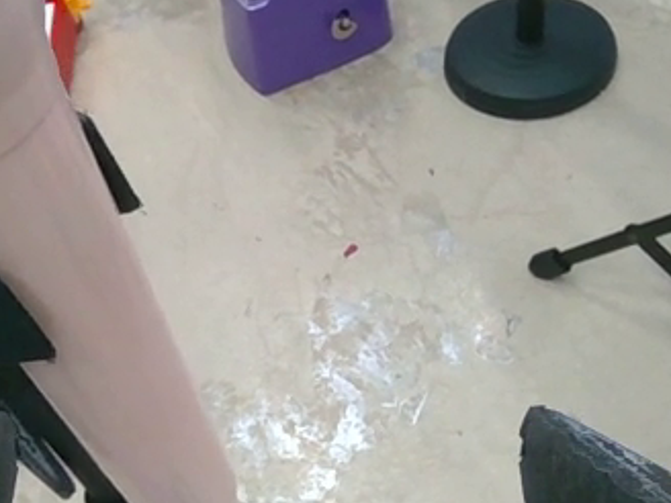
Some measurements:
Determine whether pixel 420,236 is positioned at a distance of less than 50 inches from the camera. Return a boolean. true
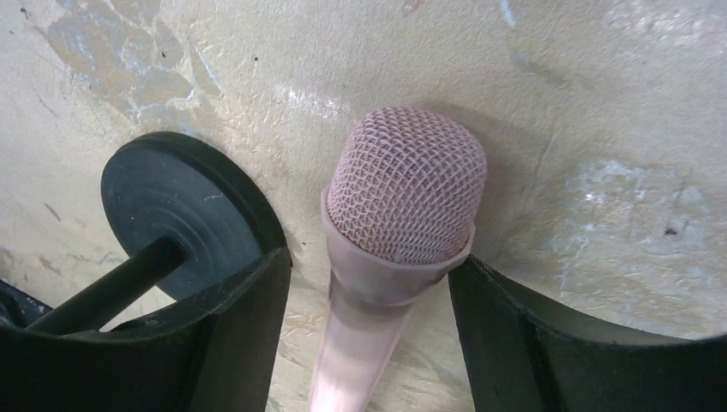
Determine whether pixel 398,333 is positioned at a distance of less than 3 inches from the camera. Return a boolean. false
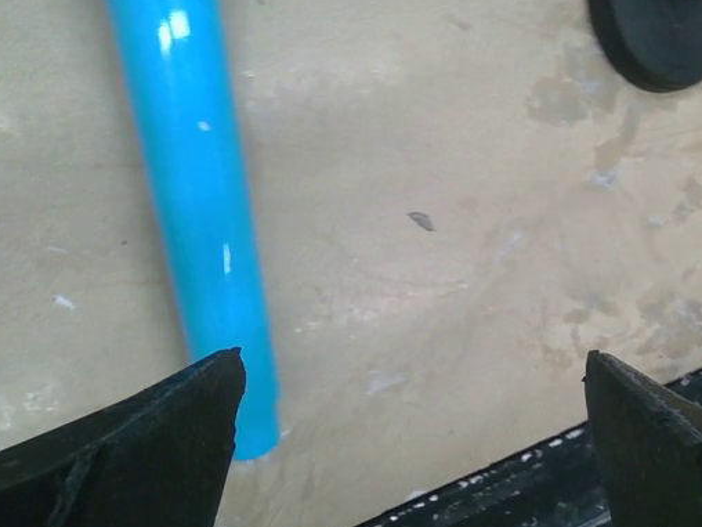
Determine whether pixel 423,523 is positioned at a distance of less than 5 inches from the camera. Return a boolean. false
